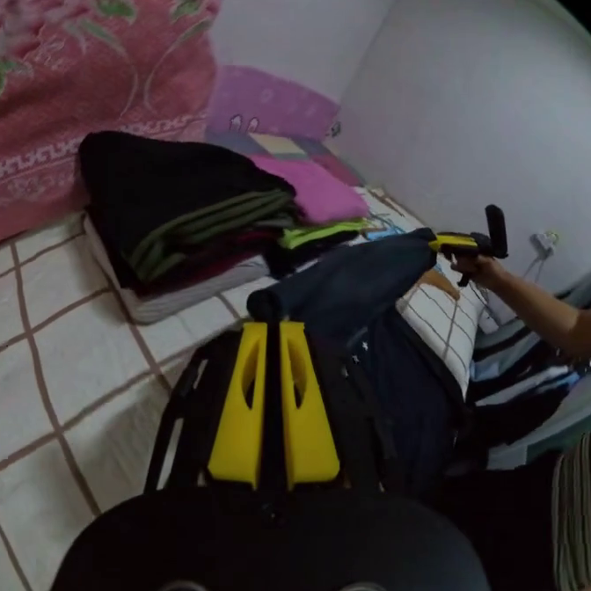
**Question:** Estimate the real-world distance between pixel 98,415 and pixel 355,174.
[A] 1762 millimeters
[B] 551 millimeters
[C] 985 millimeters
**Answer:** [A]

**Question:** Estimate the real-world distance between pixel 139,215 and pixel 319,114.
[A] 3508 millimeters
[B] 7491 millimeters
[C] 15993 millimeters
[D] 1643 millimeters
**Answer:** [D]

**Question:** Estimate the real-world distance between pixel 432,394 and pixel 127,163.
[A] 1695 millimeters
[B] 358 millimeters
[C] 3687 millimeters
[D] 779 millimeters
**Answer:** [D]

